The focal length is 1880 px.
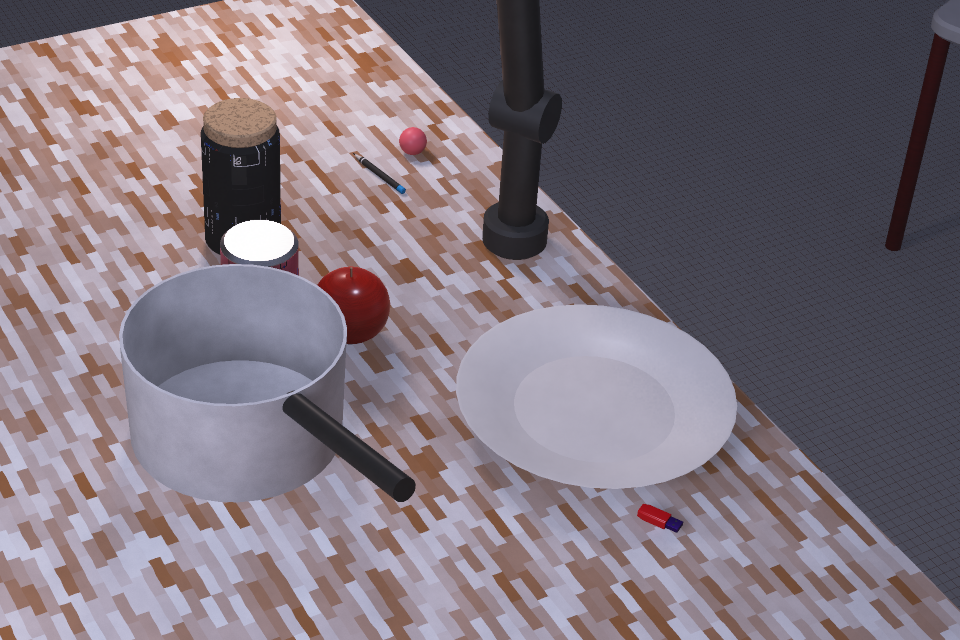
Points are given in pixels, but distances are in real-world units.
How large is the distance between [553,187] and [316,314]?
5.694 ft

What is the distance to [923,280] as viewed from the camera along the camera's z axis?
3.273m

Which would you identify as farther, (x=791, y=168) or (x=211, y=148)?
(x=791, y=168)

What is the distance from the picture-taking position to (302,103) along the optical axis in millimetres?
2180

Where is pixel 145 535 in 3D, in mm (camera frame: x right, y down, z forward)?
(-288, 186, 1623)

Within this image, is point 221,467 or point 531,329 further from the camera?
point 531,329

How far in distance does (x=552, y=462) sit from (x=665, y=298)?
1.512m

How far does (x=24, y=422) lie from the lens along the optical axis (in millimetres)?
1727

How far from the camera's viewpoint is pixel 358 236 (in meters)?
1.982

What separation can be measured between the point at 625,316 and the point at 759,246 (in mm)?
1507

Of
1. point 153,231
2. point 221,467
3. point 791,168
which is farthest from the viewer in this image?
point 791,168

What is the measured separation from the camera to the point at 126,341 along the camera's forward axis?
1677 mm

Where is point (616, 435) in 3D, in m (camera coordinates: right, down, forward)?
(0.127, 0.107, 1.752)

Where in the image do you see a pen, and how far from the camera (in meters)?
(381, 174), 2.063 meters

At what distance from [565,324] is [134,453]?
0.441 m

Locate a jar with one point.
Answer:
(239, 166)

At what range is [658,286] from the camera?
321.7cm

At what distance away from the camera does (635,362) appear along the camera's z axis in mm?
1835

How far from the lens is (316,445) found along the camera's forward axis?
1668 millimetres
